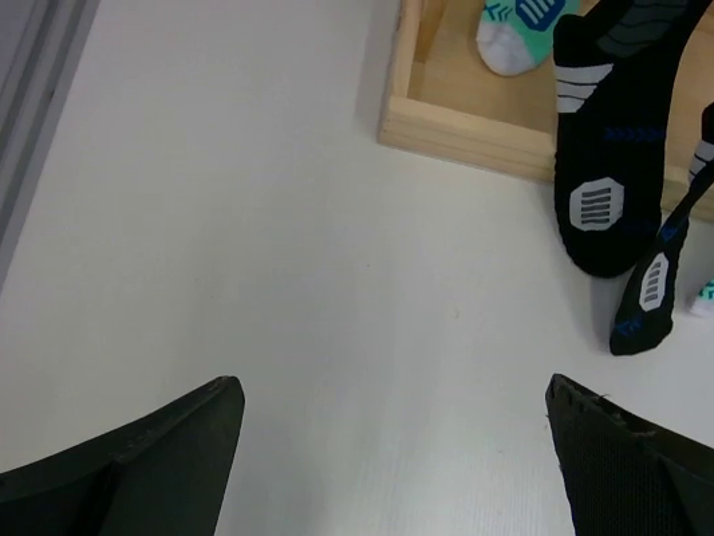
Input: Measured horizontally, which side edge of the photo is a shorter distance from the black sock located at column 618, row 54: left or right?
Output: right
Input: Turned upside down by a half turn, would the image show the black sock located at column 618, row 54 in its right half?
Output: no
